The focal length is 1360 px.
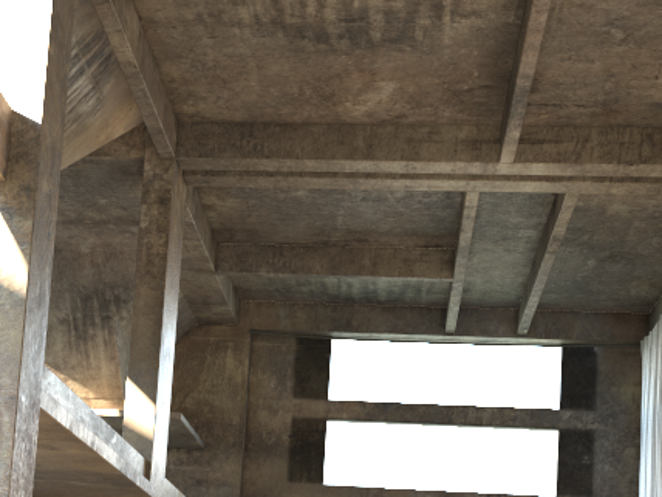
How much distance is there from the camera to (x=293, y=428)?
2811cm

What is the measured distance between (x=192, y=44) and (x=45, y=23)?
213 inches

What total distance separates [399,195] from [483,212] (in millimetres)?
1530

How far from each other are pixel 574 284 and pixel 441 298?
271 centimetres

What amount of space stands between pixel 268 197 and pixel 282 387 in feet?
22.1

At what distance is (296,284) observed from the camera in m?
27.4

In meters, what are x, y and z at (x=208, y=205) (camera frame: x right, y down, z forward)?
(-2.07, -0.72, 23.23)

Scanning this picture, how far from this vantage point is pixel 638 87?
18.5 metres

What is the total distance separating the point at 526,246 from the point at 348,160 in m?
5.98

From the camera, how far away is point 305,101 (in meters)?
19.2

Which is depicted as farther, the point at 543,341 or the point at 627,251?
the point at 543,341

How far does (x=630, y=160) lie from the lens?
19479mm

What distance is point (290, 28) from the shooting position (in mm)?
17235

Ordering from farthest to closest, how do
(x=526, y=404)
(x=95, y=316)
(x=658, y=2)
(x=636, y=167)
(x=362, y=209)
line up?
1. (x=526, y=404)
2. (x=95, y=316)
3. (x=362, y=209)
4. (x=636, y=167)
5. (x=658, y=2)

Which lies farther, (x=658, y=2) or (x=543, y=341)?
(x=543, y=341)

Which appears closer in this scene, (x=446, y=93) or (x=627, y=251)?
(x=446, y=93)

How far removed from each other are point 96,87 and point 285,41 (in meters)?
2.54

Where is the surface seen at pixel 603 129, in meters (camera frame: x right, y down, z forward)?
(3.69, -1.55, 19.64)

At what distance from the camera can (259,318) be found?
28.6 m

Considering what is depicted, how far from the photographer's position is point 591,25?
16947mm

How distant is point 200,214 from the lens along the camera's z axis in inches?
908

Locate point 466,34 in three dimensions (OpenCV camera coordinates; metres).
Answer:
(1.58, -2.48, 17.25)

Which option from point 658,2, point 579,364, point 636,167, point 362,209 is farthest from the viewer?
point 579,364
